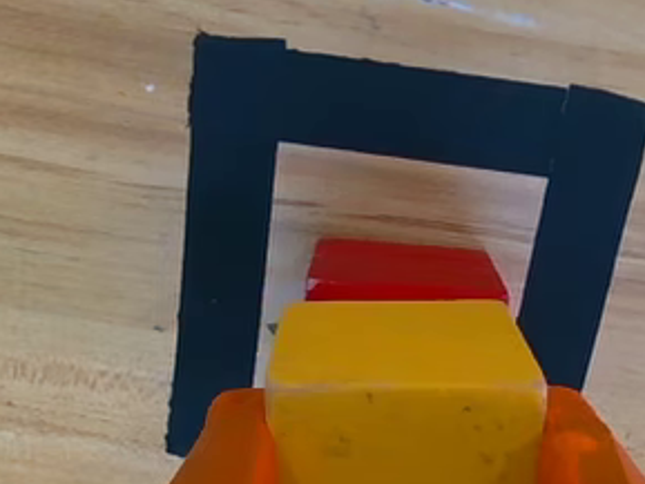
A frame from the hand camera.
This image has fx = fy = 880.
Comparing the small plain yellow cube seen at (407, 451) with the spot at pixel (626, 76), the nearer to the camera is the small plain yellow cube seen at (407, 451).
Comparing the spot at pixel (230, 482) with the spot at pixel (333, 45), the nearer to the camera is the spot at pixel (230, 482).
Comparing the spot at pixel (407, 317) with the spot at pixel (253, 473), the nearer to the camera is the spot at pixel (253, 473).
